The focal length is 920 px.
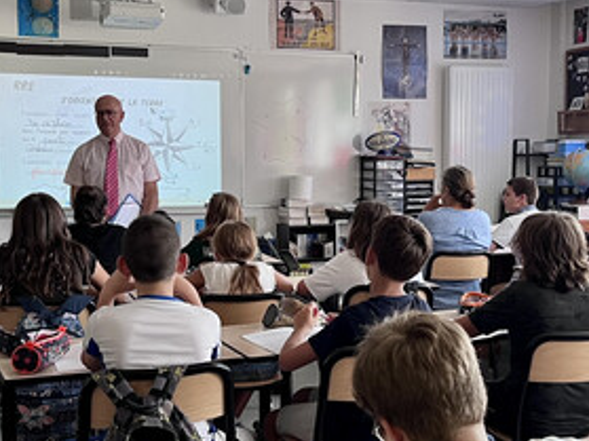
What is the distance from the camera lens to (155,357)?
254cm

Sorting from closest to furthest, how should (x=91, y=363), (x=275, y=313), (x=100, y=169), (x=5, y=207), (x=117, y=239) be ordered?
1. (x=91, y=363)
2. (x=275, y=313)
3. (x=117, y=239)
4. (x=100, y=169)
5. (x=5, y=207)

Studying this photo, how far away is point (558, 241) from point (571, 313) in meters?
0.24

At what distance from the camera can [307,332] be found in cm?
289

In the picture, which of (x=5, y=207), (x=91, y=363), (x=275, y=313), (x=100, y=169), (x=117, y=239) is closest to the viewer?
(x=91, y=363)

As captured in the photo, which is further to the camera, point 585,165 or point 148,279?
point 585,165

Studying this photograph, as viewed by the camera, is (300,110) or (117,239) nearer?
(117,239)

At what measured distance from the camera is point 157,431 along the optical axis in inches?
96.7

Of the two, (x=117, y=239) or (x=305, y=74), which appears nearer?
(x=117, y=239)

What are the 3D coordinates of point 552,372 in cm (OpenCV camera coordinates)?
(80, 47, 279)

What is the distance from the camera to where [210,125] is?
7.62 m

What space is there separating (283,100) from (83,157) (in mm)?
2365

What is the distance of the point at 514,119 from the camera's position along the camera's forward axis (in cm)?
857

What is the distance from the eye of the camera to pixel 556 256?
2922mm

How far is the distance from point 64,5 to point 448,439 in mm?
6531

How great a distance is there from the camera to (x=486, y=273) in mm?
4858

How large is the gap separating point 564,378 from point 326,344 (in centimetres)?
76

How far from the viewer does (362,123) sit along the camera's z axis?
8072mm

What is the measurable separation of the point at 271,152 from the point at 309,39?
102 centimetres

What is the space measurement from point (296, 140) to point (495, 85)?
1961mm

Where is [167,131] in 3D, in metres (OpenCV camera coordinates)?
(-1.03, -0.72, 7.53)

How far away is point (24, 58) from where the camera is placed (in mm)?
7116

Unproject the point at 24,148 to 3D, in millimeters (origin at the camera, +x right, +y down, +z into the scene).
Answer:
(-2082, -553, 7200)
